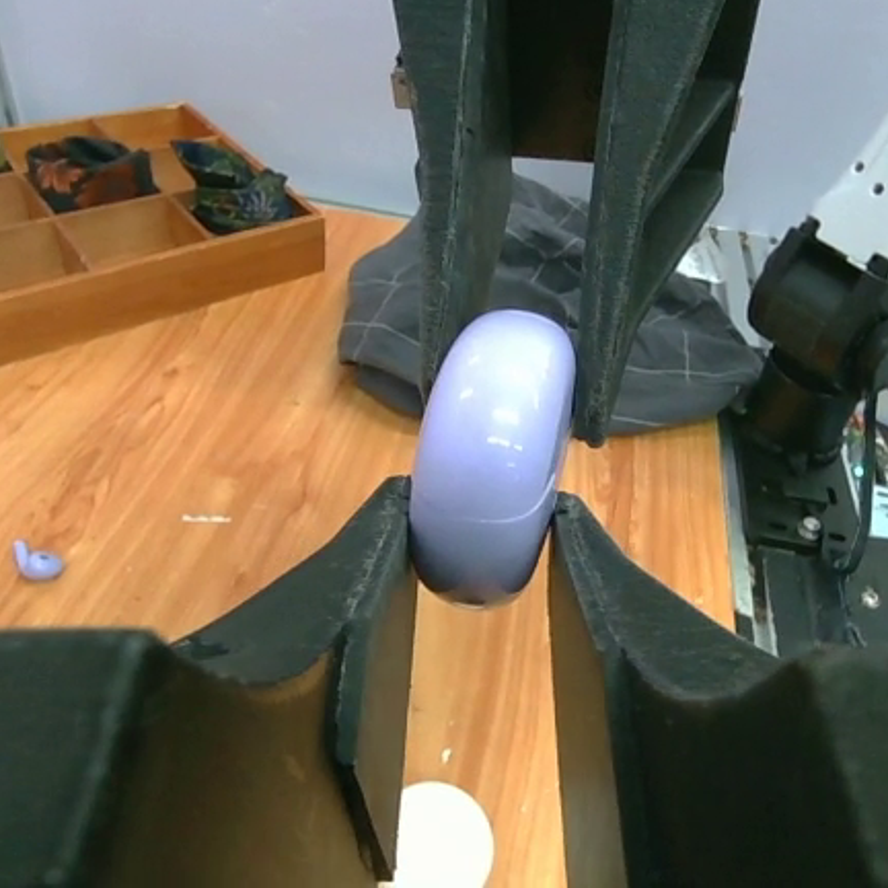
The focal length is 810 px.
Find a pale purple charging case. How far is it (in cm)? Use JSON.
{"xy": [498, 416], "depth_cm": 11.2}
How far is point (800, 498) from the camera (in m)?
0.498
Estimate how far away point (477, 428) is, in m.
0.112
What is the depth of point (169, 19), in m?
0.740
